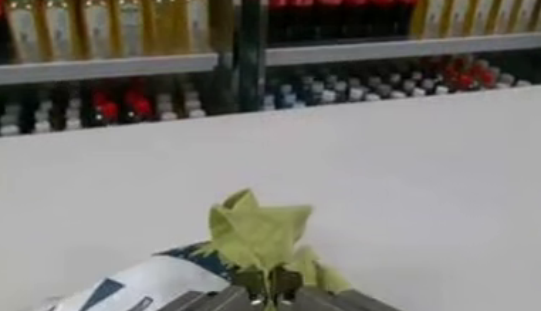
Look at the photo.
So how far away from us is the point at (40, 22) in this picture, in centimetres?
94.3 cm.

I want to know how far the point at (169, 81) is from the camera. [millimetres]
1273 mm.

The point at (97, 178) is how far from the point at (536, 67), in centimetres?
144.4 cm.

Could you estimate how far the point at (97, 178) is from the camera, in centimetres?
45.6 cm.

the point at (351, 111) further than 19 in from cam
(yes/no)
Yes.

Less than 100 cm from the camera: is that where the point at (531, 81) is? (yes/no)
No.

